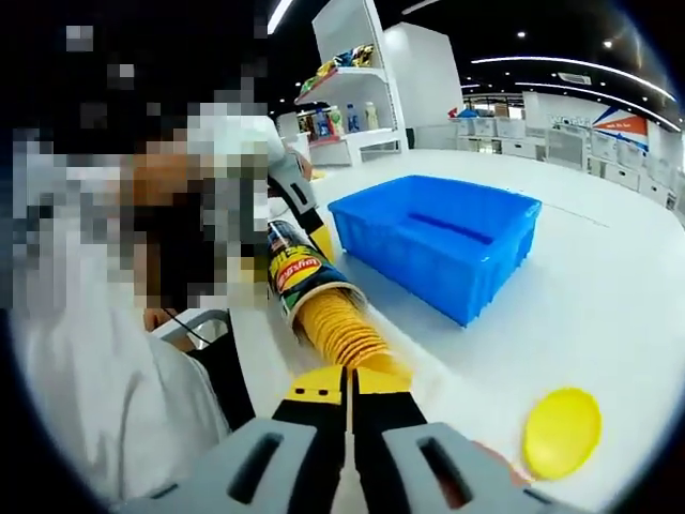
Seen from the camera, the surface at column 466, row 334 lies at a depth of 0.170 meters.
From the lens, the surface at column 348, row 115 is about 1.268 meters away.
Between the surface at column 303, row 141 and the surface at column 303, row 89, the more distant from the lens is the surface at column 303, row 89.
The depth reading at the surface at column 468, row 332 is 0.171 meters.
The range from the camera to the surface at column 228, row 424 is 0.177 meters.
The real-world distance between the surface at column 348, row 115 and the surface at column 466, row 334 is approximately 1.492 meters.
